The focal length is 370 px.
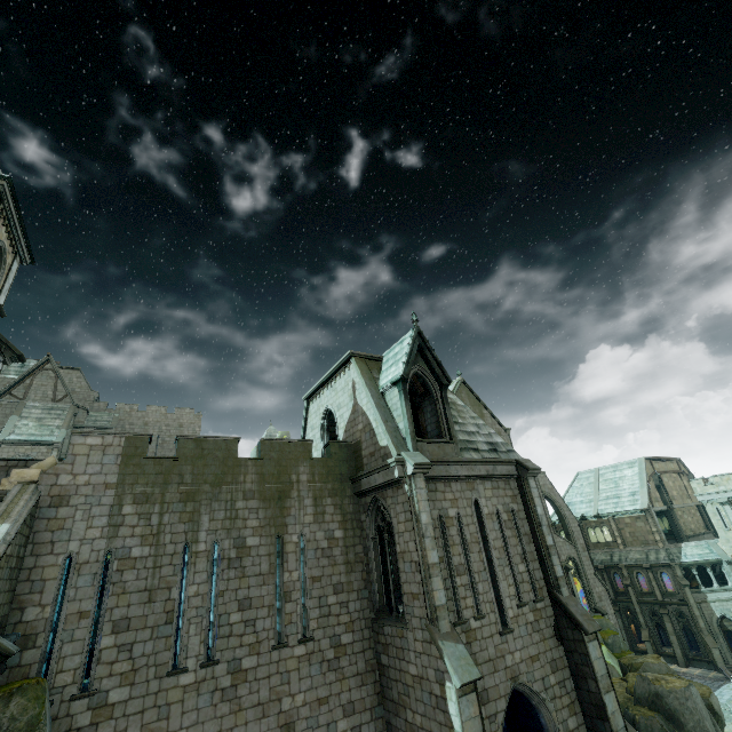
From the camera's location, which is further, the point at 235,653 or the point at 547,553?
the point at 547,553

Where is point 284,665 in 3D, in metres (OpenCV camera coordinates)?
(-2.79, 10.20, 12.48)

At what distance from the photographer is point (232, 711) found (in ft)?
36.9

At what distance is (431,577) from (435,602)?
2.37 ft

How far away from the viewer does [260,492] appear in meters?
14.6

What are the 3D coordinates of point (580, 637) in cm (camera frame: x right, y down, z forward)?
(823, 1042, 1404)

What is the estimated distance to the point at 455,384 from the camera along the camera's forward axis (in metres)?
42.2

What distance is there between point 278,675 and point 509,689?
793 cm

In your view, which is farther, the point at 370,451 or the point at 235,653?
the point at 370,451

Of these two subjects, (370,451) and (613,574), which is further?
(613,574)

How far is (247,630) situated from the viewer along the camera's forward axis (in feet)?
40.8

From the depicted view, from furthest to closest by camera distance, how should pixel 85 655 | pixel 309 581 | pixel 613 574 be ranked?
1. pixel 613 574
2. pixel 309 581
3. pixel 85 655

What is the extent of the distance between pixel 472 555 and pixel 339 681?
257 inches

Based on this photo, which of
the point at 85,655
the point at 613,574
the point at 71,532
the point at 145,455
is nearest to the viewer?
the point at 85,655

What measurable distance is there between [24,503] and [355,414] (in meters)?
11.9

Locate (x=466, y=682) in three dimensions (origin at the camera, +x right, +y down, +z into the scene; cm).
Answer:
(290, 917, 1062)

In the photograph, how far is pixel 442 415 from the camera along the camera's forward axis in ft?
54.9

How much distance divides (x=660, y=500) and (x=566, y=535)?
45.9ft

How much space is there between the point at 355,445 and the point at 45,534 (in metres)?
11.3

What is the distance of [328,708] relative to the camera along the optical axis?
40.8ft

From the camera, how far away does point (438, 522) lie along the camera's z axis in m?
14.1

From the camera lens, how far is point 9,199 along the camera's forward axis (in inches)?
654

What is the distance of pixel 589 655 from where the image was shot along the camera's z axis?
44.8ft
